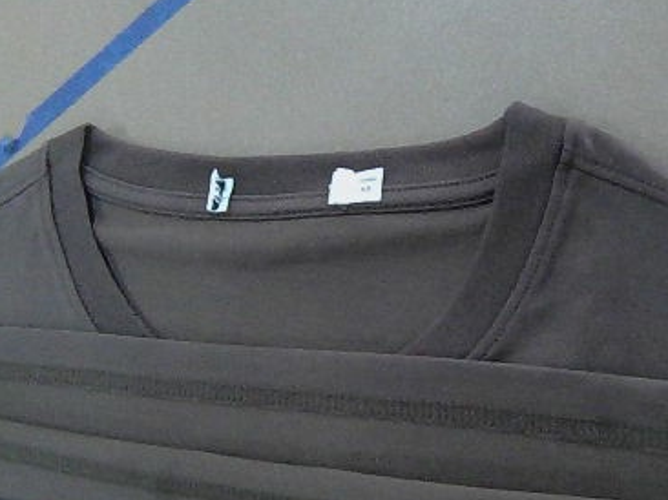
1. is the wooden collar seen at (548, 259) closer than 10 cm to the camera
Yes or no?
no wooden collar visible
2. Estimate depth: the spot at (530, 351). Give it in cm. Just the number.
26.2
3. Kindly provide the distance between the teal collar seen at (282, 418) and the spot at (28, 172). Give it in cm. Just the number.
teal collar not found
4. Tell me the distance from the viewpoint to the spot at (373, 66). Give it in cm. Just the number.
30.0
5. Do you have the collar in sight? Yes or no?
yes
